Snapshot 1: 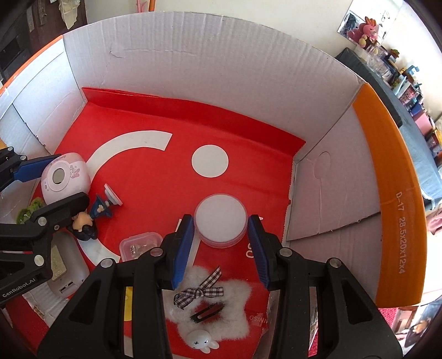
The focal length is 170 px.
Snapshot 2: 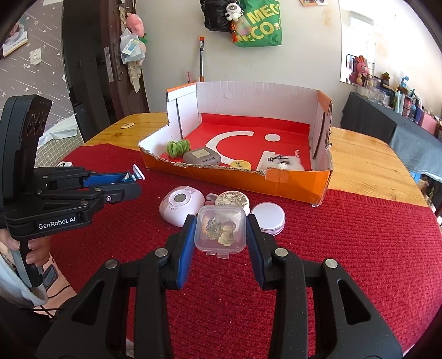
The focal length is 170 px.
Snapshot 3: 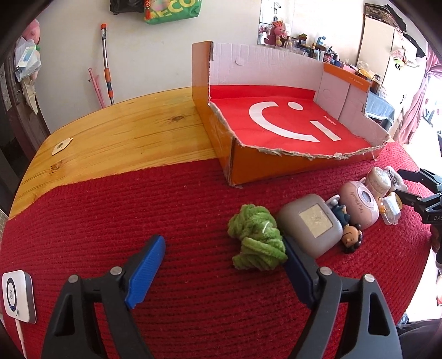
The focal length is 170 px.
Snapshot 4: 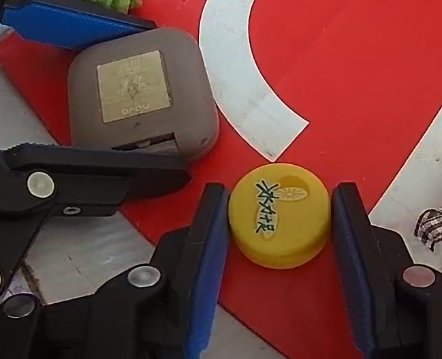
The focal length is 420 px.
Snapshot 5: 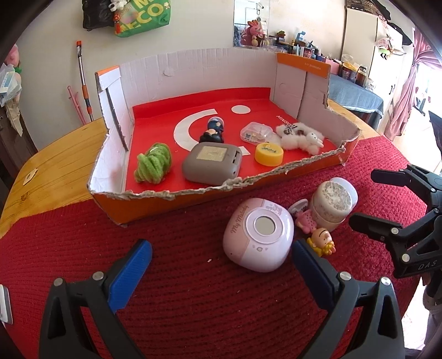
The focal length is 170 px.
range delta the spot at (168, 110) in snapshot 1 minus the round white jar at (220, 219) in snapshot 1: 30 millimeters
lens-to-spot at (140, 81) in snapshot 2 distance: 1113 millimeters
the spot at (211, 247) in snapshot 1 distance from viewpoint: 107 millimeters
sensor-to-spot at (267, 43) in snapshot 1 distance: 73 millimeters
